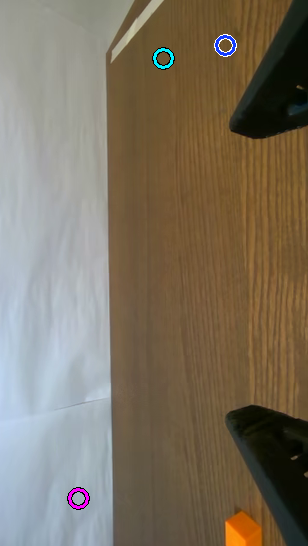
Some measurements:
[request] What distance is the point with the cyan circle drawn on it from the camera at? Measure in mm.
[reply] 454mm
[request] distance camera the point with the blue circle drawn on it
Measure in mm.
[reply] 341mm
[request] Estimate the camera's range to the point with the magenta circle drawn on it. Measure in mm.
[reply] 577mm
